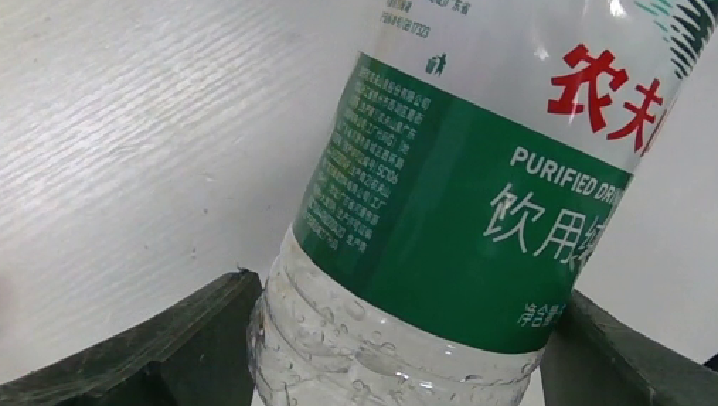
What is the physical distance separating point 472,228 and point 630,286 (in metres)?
0.240

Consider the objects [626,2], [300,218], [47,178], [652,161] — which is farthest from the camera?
[652,161]

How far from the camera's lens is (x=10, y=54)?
24.8cm

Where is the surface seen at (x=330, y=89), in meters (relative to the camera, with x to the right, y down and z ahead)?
(-0.011, -0.049, 0.268)

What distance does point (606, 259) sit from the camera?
298 millimetres

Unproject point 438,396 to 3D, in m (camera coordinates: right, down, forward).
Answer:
(0.014, 0.035, 0.108)

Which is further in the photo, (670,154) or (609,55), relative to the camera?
(670,154)

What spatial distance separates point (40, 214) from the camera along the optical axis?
0.255 metres

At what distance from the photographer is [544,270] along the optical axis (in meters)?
0.103

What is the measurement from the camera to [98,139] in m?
0.256

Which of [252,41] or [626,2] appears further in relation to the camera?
[252,41]

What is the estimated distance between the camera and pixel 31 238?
25.6 centimetres

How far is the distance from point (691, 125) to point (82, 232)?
0.944 feet

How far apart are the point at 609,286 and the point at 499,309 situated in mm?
225

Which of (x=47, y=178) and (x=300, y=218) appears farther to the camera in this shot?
(x=47, y=178)

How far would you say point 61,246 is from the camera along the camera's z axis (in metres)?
0.258

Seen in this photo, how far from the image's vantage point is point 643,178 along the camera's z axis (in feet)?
0.975

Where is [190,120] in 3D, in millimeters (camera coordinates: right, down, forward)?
(-68, -34, 260)

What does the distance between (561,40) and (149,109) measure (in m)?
0.202

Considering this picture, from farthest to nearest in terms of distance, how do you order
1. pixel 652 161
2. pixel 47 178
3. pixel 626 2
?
1. pixel 652 161
2. pixel 47 178
3. pixel 626 2

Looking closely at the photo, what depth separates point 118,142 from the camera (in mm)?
257

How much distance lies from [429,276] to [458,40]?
1.51 inches

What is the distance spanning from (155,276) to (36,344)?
5.3 centimetres
